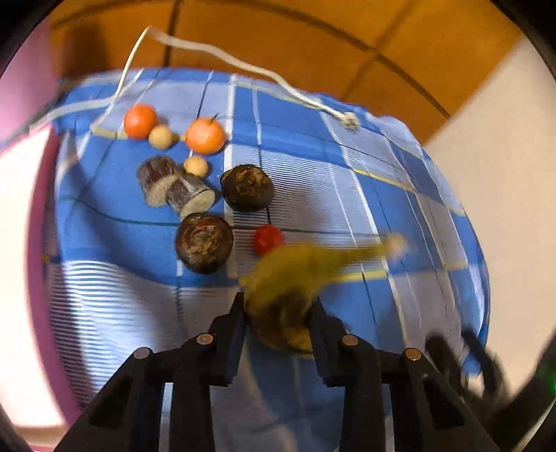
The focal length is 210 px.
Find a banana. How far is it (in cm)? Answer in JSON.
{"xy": [295, 275], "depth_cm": 8.9}
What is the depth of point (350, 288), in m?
0.189
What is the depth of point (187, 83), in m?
0.241
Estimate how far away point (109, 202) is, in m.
0.136
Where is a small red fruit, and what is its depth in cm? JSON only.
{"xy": [267, 239], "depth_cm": 15.8}
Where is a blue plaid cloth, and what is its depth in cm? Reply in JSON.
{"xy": [347, 181], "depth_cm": 26.1}
